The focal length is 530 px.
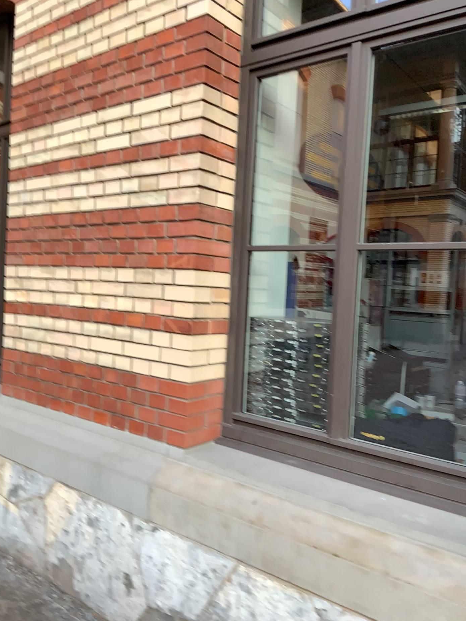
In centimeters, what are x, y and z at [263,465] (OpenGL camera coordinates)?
(12, -63, -216)

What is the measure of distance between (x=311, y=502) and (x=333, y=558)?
194mm

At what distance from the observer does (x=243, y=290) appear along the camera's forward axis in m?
2.43

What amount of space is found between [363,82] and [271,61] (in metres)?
0.45

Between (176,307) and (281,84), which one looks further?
(281,84)

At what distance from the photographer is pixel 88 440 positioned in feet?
8.49

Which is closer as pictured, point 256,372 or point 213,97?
point 213,97

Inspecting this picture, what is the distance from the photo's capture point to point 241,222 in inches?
93.1

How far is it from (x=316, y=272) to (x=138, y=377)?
1.96 metres

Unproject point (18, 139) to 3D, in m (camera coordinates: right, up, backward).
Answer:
(-1.28, 1.02, -3.16)

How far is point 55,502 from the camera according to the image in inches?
107

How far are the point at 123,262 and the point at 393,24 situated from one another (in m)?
1.51

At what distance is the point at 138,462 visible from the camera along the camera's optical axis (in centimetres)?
237

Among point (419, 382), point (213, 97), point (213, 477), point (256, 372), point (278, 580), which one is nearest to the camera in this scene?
point (278, 580)

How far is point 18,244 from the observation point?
3099mm

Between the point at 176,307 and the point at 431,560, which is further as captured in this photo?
the point at 176,307

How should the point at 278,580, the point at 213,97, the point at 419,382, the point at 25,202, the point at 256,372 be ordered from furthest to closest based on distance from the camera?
1. the point at 419,382
2. the point at 25,202
3. the point at 256,372
4. the point at 213,97
5. the point at 278,580

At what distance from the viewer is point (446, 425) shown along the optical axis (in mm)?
2060

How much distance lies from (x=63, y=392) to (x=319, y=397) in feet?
4.57

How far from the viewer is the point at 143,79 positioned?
96.6 inches

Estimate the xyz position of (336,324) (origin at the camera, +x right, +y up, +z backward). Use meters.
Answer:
(0.44, -0.06, -2.25)

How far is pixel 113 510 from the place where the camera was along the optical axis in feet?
8.10

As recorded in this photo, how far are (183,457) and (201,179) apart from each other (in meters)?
1.20
